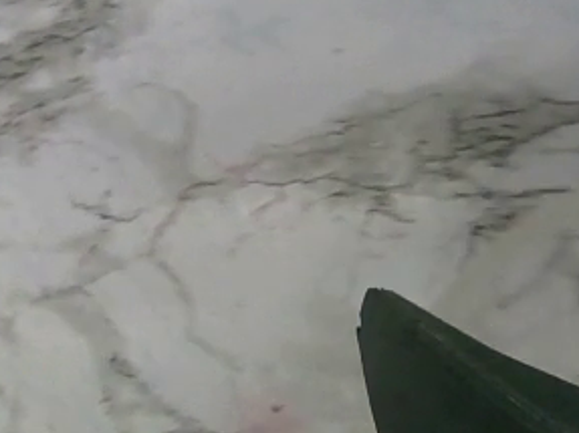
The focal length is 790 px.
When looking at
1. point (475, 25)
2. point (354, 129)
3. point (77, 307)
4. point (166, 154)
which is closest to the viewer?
point (475, 25)

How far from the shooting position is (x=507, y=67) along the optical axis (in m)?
0.233

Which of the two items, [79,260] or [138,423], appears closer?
[79,260]

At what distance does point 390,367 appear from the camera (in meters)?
0.132

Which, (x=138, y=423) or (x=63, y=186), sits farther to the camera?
(x=138, y=423)

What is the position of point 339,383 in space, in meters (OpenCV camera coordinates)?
(0.017, 0.060, 0.294)

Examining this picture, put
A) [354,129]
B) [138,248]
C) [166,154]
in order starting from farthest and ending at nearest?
[138,248] > [166,154] > [354,129]

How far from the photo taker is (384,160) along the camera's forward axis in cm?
25.6

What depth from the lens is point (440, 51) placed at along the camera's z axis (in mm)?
237

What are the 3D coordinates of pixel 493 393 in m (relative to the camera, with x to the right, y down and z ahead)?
(0.023, 0.020, 0.096)

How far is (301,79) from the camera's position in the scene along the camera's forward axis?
25.4 centimetres

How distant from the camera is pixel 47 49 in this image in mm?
282

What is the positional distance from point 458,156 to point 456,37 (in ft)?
0.117

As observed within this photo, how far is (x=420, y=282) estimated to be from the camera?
0.268m

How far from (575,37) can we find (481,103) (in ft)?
0.098

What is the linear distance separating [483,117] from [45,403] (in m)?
0.233

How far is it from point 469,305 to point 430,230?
0.027 m

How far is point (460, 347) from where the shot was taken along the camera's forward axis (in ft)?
0.373

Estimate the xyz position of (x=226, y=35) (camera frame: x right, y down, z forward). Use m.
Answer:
(-0.021, -0.059, 0.257)

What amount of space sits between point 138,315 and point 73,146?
0.073 meters

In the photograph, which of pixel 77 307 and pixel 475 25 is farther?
pixel 77 307

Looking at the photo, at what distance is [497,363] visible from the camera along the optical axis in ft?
0.354

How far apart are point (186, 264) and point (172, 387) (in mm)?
59
